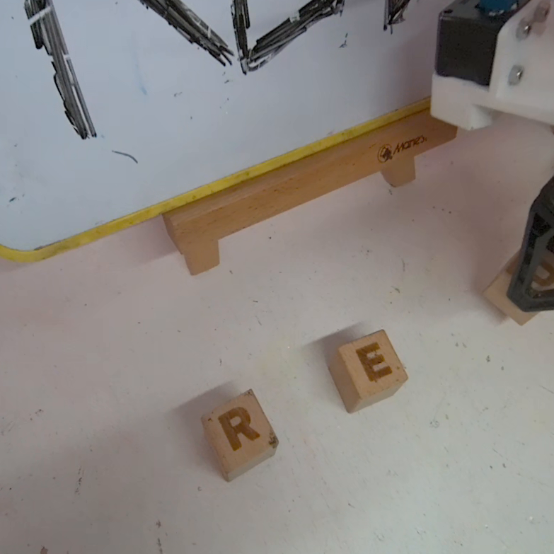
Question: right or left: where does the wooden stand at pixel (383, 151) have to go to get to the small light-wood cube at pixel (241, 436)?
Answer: Left

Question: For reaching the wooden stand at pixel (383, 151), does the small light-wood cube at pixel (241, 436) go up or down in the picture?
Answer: Up

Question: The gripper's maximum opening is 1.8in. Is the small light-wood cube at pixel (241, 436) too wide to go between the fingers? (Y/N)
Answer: N

